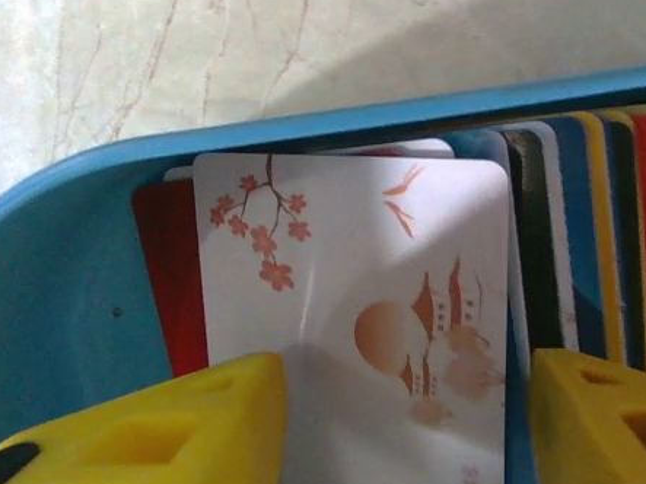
**Turn this picture through a half turn: is the blue tray near x=50, y=334 then on the left or right of it?
1) left
2) right**
2

**A vertical line starts at the photo's centre and slides sideways. To cross the blue tray near x=50, y=334 before reaching a side edge, which way should it slide, right or left?
1) right
2) left**
2

